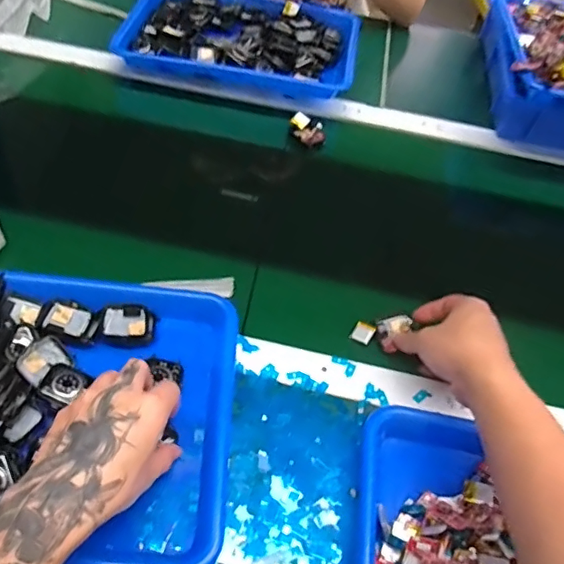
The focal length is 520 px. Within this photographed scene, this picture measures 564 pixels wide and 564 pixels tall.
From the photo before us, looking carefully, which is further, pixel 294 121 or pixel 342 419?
pixel 294 121

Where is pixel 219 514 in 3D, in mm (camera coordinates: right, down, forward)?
(-47, 173, 359)

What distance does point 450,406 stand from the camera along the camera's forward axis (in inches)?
18.67

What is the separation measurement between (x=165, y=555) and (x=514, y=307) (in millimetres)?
474

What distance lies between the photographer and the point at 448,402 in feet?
1.560

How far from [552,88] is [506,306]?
0.263 metres

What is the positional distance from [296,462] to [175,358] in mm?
140

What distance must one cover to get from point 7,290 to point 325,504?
1.086 feet

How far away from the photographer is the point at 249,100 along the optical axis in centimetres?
77.8

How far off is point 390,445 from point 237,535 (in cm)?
14.5

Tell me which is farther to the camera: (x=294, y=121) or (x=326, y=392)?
(x=294, y=121)

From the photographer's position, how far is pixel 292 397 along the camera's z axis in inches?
18.06

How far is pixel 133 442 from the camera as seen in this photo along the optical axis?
0.318 metres

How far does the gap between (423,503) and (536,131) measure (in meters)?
0.547

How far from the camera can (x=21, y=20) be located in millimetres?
795

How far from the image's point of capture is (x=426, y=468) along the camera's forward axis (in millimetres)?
418

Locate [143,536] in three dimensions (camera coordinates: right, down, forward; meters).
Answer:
(-0.104, 0.192, 0.356)

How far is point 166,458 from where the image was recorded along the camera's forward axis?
0.376m

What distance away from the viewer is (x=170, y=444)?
15.60 inches

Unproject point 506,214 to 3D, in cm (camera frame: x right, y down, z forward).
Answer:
(31.4, -8.5, 80.1)
